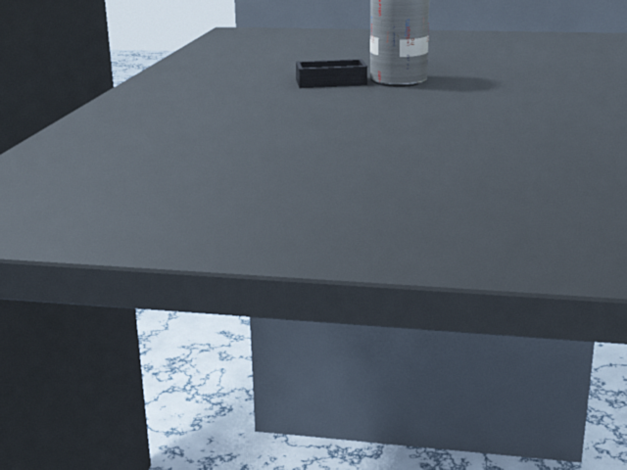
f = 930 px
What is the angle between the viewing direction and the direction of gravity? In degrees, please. Approximately 68 deg.
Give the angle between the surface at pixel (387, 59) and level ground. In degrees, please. Approximately 90 deg.
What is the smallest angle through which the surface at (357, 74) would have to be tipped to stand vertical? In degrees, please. Approximately 0 deg.
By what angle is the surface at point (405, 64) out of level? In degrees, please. Approximately 90 deg.
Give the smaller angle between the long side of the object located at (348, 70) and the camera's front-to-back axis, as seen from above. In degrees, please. Approximately 84 deg.
